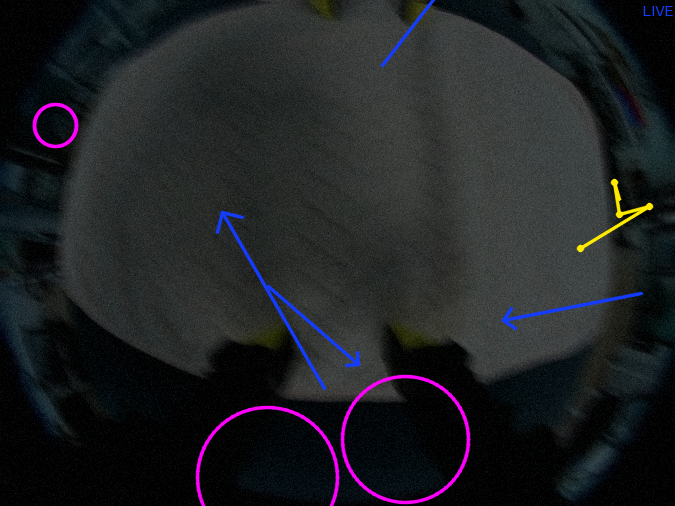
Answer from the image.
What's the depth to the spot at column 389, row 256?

10.8 cm.

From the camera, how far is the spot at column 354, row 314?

10.6 cm.

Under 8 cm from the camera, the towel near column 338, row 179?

No.

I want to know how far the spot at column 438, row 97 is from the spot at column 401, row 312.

13.3 cm.

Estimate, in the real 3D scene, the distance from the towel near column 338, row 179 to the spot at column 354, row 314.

6.8 cm.

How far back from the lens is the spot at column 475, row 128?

10.8 cm.

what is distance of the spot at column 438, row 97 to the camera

10.8 cm.

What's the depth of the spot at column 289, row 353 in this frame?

9.1 cm.

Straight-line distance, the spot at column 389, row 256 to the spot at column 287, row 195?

6.1 cm.

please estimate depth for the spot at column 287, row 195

11.1 cm.

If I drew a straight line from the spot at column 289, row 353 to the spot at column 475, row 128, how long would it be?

16.7 cm.

